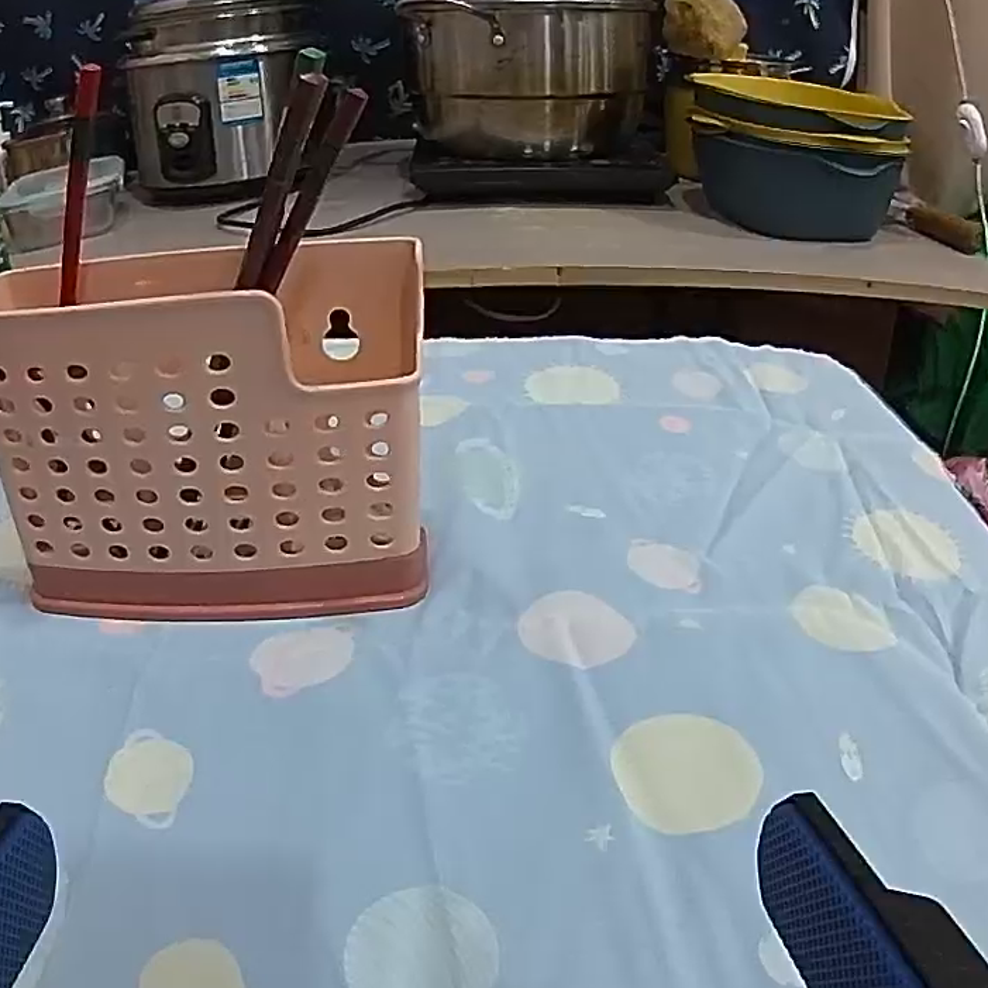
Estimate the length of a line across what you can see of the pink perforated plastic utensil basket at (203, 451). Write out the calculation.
Actual size ≈ 15.9 cm
Edge pixels: (187, 252), (212, 617)
Apparent size = √((212 - 187)² + (617 - 252)²) = 366 px
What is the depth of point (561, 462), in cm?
46.6
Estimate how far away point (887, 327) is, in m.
0.793
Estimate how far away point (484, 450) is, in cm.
47.7
